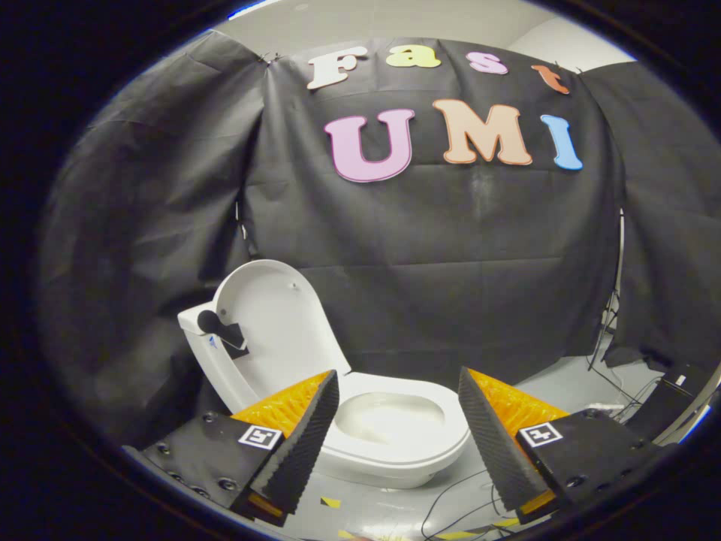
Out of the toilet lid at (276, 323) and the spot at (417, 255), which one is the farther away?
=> spot at (417, 255)
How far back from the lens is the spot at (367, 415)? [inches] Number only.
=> 21.3
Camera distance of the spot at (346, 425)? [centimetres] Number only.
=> 50.6
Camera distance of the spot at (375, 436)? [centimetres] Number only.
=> 48.7
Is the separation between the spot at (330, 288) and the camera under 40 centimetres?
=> no
